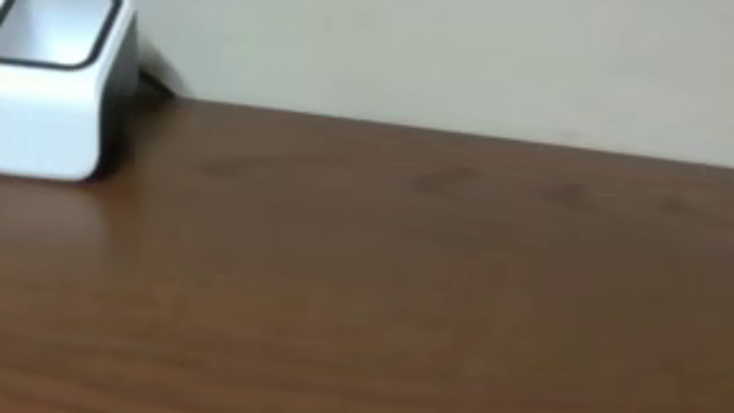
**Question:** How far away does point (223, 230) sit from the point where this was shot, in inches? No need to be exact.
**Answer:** 18 in

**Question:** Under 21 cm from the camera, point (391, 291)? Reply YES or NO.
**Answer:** NO

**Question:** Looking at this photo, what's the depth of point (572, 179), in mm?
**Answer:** 558 mm

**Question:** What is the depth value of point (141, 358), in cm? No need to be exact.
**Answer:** 36 cm

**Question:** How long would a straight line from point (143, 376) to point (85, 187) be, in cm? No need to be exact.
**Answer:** 18 cm

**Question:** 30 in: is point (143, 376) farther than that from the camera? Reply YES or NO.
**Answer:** NO

